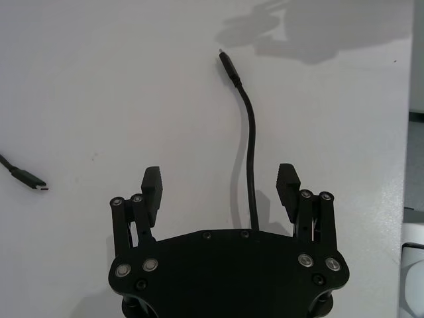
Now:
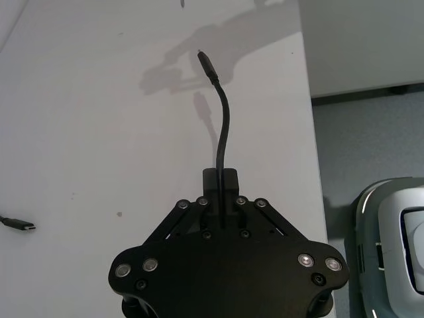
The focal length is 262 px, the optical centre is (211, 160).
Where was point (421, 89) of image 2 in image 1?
out of view
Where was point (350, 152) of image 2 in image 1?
hidden
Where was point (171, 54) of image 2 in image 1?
[249, 17]
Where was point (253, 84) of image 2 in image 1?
[344, 81]
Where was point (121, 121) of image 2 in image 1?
[180, 82]
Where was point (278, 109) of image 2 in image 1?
[370, 120]
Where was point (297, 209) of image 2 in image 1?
[376, 247]
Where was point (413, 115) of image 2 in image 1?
out of view
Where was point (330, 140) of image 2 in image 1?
hidden
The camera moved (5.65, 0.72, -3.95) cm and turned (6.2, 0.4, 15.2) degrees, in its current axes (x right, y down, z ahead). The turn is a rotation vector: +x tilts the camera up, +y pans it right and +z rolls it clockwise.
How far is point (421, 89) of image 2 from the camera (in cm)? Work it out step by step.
Same point in image 1: out of view, so can't triangulate
Depth ≈ 111.2 cm
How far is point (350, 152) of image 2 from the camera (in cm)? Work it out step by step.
Same point in image 1: hidden, so can't triangulate
Depth ≈ 99.8 cm
